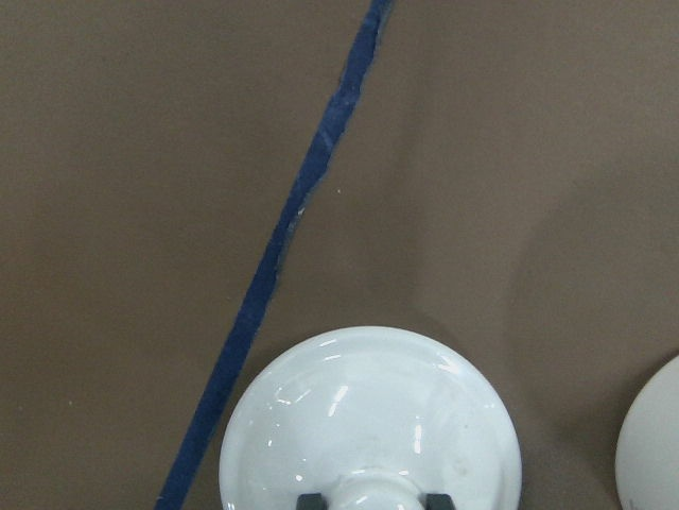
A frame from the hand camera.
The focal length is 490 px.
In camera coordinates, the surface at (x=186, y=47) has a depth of 7 in.
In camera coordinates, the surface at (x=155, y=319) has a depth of 7 in.
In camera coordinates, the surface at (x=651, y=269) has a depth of 7 in.
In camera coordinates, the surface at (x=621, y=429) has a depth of 7 in.
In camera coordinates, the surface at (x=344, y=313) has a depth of 7 in.
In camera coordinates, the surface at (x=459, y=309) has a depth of 7 in.
